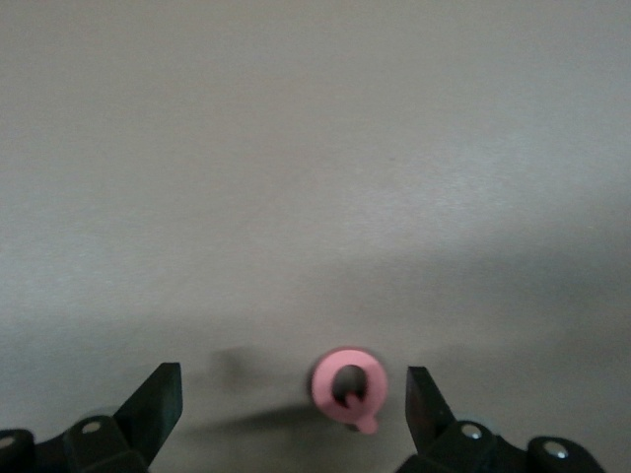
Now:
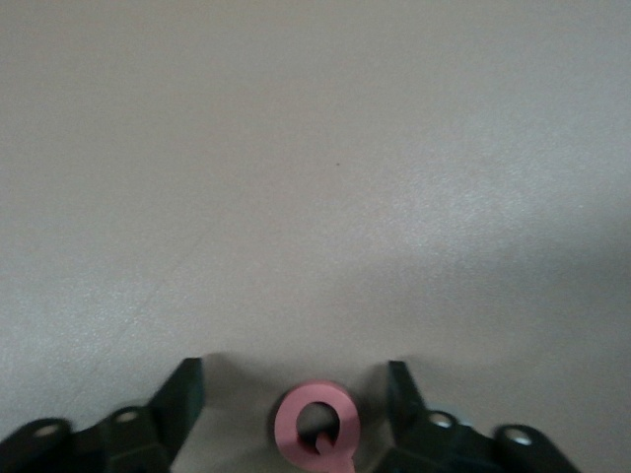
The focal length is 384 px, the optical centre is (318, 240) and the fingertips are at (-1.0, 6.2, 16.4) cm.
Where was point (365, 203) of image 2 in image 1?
[410, 198]
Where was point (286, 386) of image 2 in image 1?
[322, 351]
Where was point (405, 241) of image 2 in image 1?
[440, 236]
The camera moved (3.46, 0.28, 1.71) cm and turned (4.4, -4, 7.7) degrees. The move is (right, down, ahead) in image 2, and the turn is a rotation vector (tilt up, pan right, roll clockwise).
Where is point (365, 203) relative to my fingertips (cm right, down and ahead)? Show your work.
In image 1: (410, 198)
Lens distortion: small
Without the rotation = (410, 198) rotated by (-4.4, 4, -7.7) degrees = (433, 213)
Parallax in x = 433 - 365 = 68 px
Pixels from centre = 433 - 318 = 115 px
Depth = (focal length * move right - pixels from centre * move ahead) / parallax = (384 * 3.46 - 115 * 1.71) / 68 = (1328.64 - 196.65) / 68 = 1131.99 / 68 = 16.6 cm
Right of the camera = (x - centre x) * depth / focal length = (365 - 318) * 16.6 / 384 = 2.0 cm
Down from the camera = (y - centre y) * depth / focal length = (203 - 240) * 16.6 / 384 = -1.6 cm
From the fingertips = (right, down, depth) - fingertips = (2.0, -1.6, 16.6) - (-1.0, 6.2, 16.4) = (3.0, -7.8, 0.2) cm
Would closing now pinch that exact spot? no
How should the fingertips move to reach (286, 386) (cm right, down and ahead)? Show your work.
In image 1: (322, 351)
Lens distortion: small
Without the rotation = (322, 351) rotated by (-4.4, 4, -7.7) degrees = (367, 381)
Parallax in x = 367 - 286 = 81 px
Pixels from centre = 367 - 318 = 49 px
Depth = (focal length * move right - pixels from centre * move ahead) / parallax = (384 * 3.46 - 49 * 1.71) / 81 = (1328.64 - 83.79) / 81 = 1244.85 / 81 = 15.4 cm
Right of the camera = (x - centre x) * depth / focal length = (286 - 318) * 15.4 / 384 = -1.3 cm
Down from the camera = (y - centre y) * depth / focal length = (386 - 240) * 15.4 / 384 = 5.9 cm
From the fingertips = (right, down, depth) - fingertips = (-1.3, 5.9, 15.4) - (-1.0, 6.2, 16.4) = (-0.3, -0.3, -1.0) cm
Would closing now pinch that exact spot? yes
